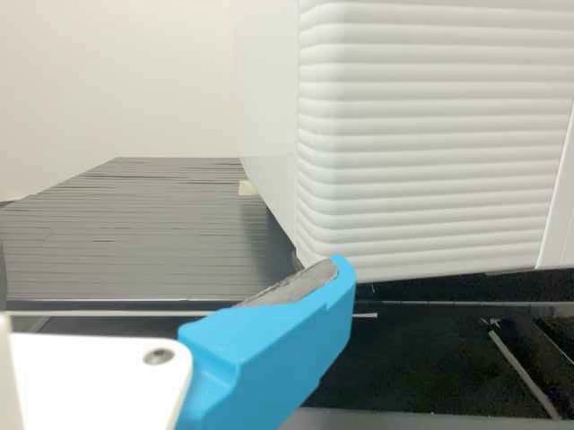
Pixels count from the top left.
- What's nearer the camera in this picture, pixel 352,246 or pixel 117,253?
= pixel 352,246
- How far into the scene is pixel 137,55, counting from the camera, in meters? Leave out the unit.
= 0.788
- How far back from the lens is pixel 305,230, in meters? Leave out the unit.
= 0.207
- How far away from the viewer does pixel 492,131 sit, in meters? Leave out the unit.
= 0.184
